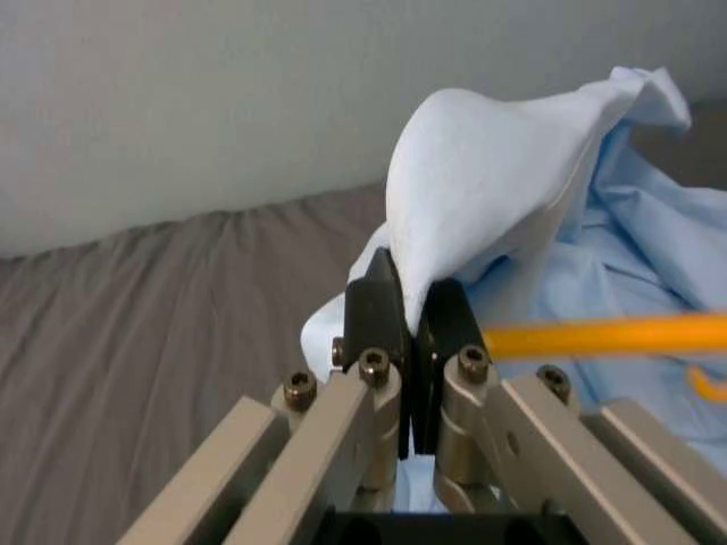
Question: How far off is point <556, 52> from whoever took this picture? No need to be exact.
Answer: 18 inches

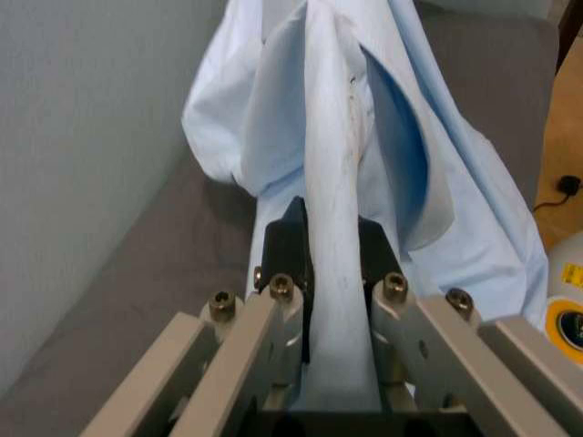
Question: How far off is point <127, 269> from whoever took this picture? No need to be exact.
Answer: 19 inches

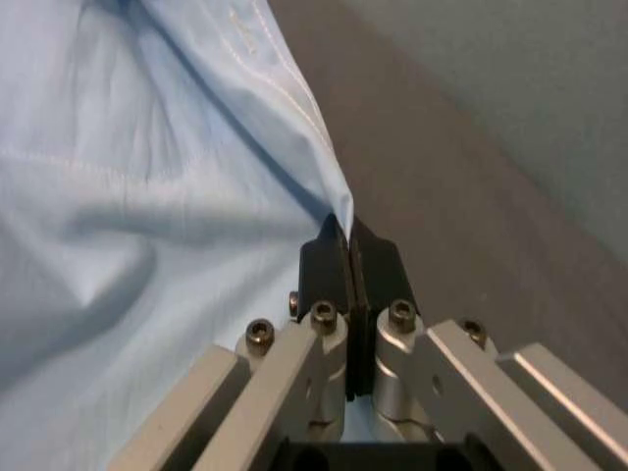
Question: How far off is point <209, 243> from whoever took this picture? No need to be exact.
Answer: 6 inches

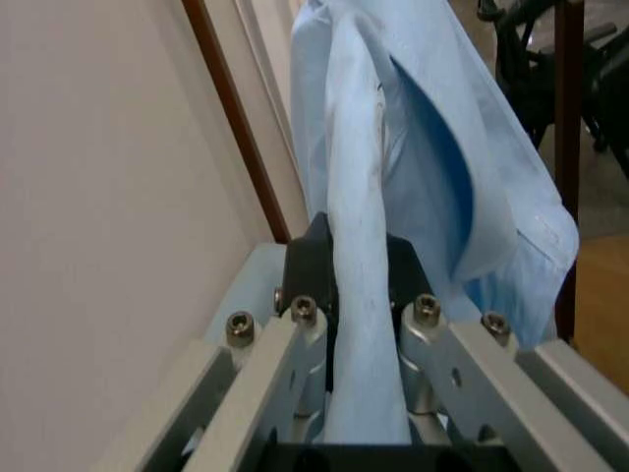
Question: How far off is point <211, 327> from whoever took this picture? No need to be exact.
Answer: 28 inches

